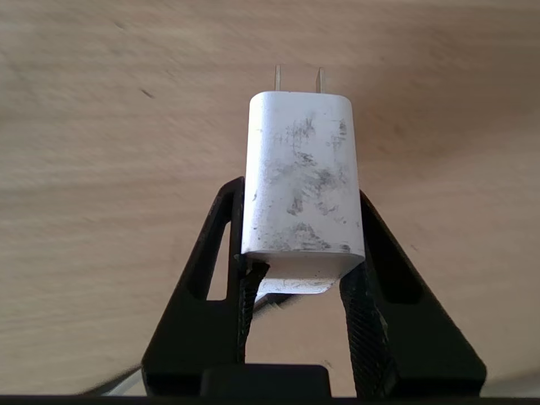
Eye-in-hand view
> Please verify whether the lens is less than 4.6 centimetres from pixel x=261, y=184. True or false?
False
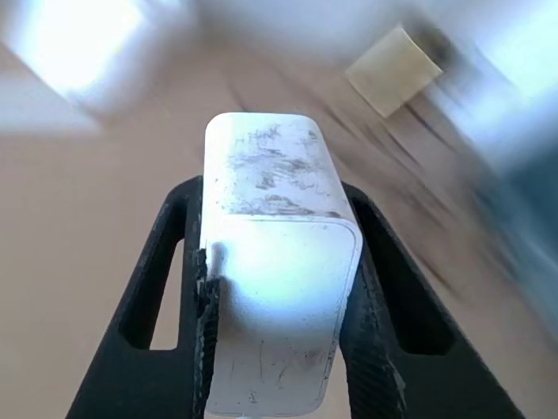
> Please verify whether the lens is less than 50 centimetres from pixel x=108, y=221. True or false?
True
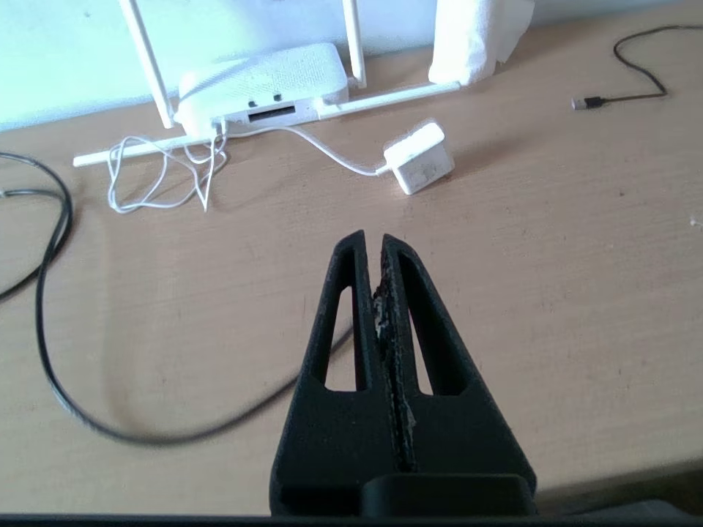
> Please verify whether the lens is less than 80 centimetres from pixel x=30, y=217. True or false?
True
